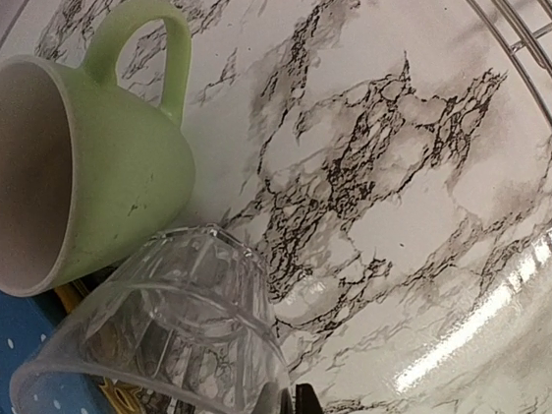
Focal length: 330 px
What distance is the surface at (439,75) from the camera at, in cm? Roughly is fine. I'd estimate 15 cm.
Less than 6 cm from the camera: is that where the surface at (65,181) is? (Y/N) N
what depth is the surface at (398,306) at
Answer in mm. 163 mm.
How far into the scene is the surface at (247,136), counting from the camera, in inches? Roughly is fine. Approximately 7 in.
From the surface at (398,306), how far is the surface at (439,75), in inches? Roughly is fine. Close to 5 in.
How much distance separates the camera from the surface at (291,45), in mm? I'd estimate 161 mm.
